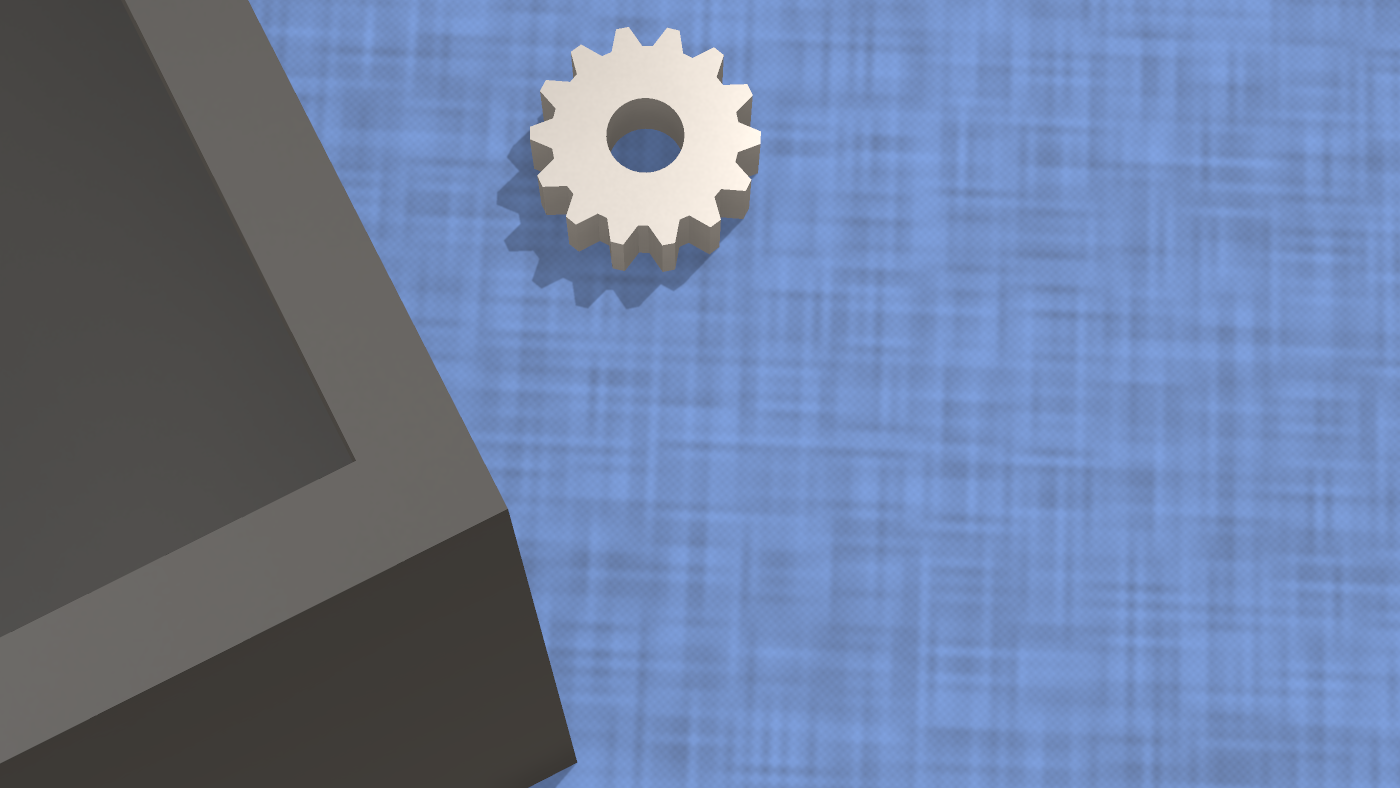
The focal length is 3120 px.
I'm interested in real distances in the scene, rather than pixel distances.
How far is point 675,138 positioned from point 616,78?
0.061 ft

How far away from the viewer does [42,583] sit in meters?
0.514

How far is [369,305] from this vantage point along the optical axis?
30.1 centimetres

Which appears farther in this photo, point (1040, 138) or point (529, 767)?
point (1040, 138)

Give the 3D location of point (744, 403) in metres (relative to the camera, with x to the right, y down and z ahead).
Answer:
(0.007, 0.002, 0.525)

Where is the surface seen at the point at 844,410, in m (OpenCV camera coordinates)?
(0.024, 0.003, 0.525)

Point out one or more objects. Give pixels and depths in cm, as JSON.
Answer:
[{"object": "gear", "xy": [628, 106], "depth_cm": 52.2}]

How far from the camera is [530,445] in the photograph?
0.523 meters

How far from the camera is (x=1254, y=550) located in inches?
20.47

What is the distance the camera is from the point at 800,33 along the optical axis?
540 mm

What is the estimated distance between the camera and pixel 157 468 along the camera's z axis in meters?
0.519

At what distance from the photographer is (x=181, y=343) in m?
0.523

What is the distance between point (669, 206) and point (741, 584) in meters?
0.064

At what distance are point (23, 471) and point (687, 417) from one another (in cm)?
11.1

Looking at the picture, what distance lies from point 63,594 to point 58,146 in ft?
0.254

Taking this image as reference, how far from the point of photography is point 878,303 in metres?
0.529

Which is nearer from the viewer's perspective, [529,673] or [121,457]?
[529,673]

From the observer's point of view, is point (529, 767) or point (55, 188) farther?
point (55, 188)
